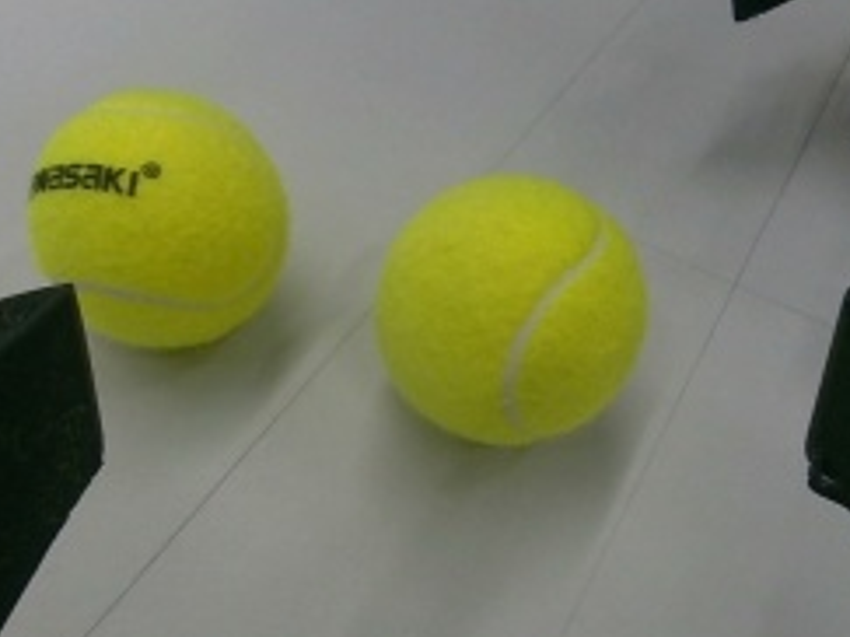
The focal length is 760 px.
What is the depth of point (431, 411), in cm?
18.3
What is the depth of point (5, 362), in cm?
7.5
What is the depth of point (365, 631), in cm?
17.5
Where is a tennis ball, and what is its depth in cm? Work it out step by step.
Pixel: (155, 215)
Edge pixels: (29, 218), (285, 218)
Size in pixels = 285 − 29 = 256 px
Actual size ≈ 6.1 cm
Depth = focal length × actual size / size in pixels = 760 × 6.1 / 256 = 18.1 cm
